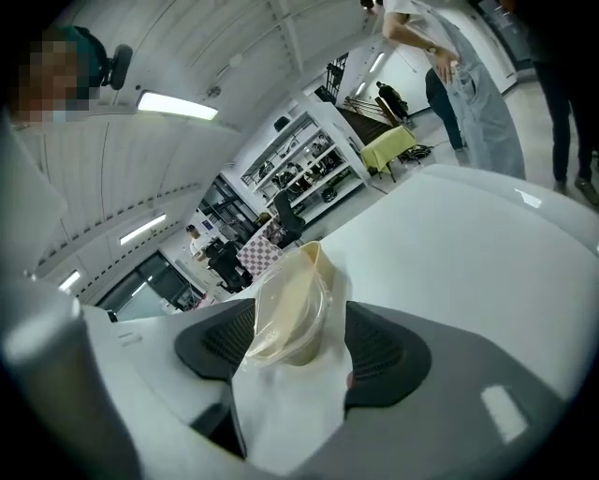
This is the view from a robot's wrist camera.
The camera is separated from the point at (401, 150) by 165 cm.
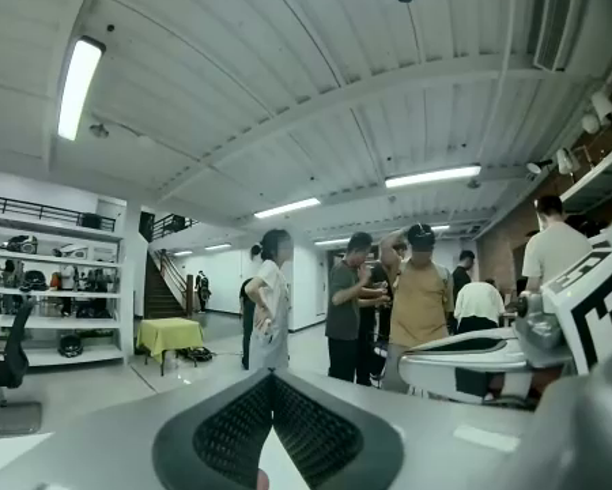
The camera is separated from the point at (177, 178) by 295 cm.
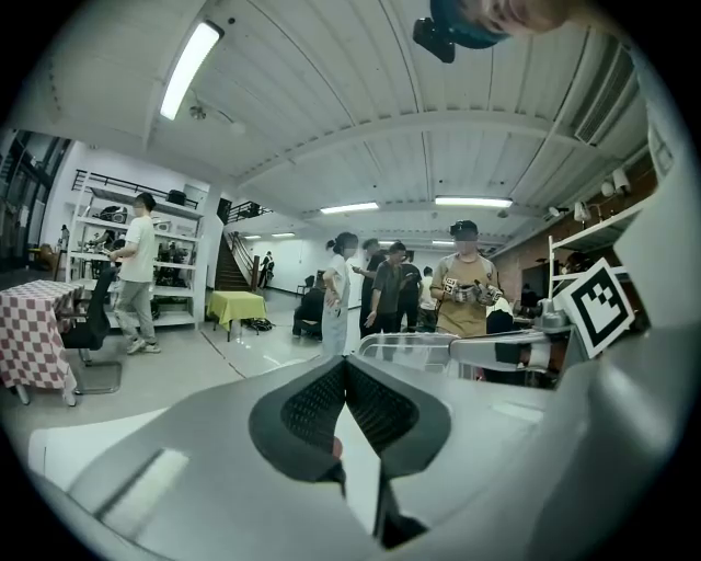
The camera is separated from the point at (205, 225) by 237 cm.
